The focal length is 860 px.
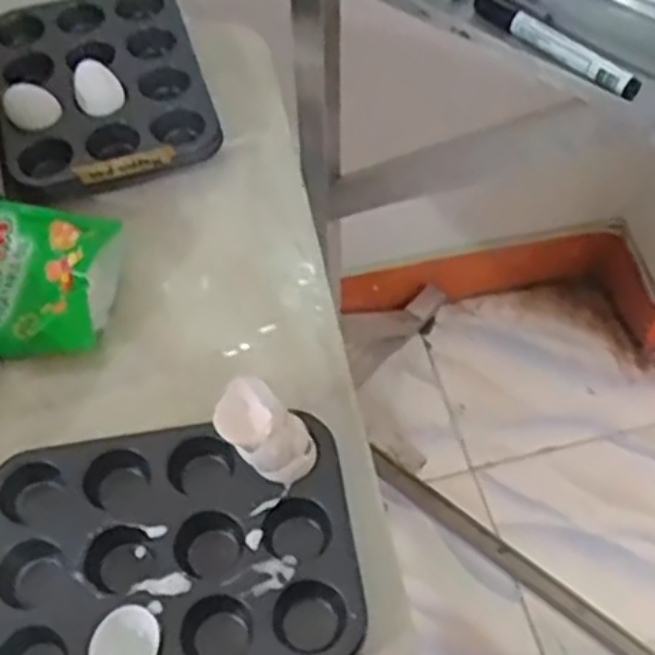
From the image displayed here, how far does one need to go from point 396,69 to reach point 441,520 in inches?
25.80

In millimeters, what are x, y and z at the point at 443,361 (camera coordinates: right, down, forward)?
(202, 60, 1509)

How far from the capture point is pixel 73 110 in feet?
2.624

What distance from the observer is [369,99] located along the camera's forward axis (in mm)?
1049

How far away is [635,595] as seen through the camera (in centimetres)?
127.7

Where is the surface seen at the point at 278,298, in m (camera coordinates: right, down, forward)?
(-0.040, -0.023, 0.705)

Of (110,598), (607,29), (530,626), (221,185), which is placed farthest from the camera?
(530,626)

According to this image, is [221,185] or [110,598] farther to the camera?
[221,185]

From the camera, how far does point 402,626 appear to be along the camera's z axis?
0.558m

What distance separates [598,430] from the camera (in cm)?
143.4

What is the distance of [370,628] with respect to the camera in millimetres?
552

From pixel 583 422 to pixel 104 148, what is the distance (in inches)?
37.88

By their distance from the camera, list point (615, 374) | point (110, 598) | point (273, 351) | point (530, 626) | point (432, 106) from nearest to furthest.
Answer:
point (110, 598) → point (273, 351) → point (432, 106) → point (530, 626) → point (615, 374)

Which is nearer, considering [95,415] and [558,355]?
[95,415]

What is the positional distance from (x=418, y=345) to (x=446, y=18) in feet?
3.026

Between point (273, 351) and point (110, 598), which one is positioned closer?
point (110, 598)

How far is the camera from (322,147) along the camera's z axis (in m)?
0.910

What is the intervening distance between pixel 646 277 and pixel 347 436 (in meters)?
0.962

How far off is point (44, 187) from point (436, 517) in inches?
31.13

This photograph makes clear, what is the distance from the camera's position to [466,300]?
1.595 meters

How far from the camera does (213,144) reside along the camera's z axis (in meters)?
0.791

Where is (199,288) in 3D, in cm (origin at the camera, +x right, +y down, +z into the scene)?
(-10.6, -3.2, 71.7)

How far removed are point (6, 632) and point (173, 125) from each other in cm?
45.5
